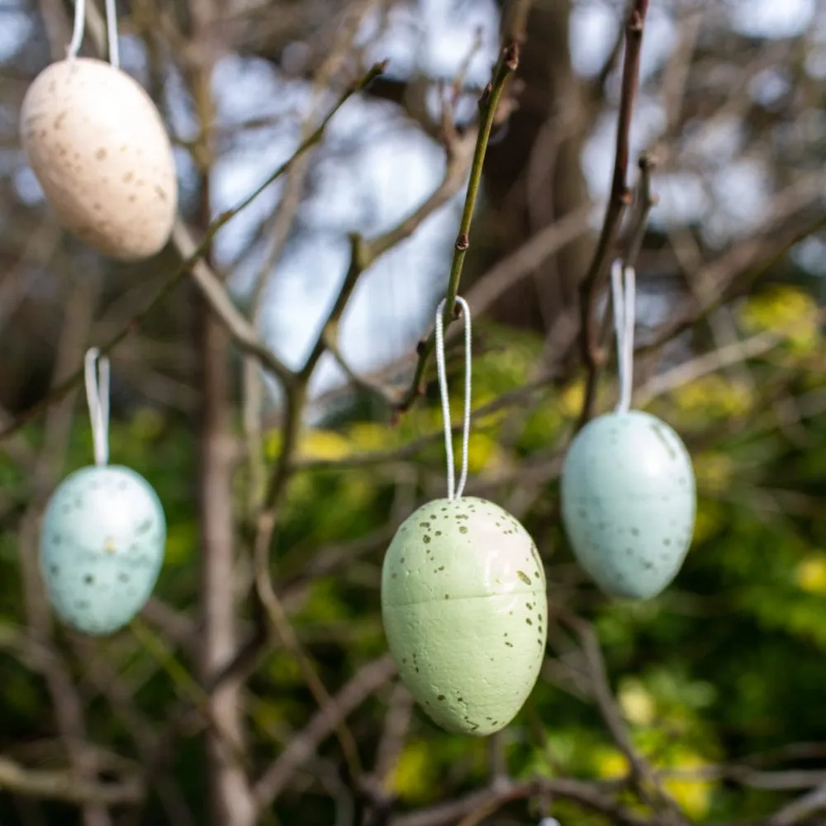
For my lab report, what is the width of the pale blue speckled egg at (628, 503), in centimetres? ~4 centimetres
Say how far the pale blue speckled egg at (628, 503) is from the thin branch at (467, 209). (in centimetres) ~13 centimetres
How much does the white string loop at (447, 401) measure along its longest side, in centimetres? ~5 centimetres
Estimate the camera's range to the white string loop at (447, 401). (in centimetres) ~34 centimetres
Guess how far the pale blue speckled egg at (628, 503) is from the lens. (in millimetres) ~401 millimetres
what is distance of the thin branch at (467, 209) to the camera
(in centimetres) ~31 centimetres
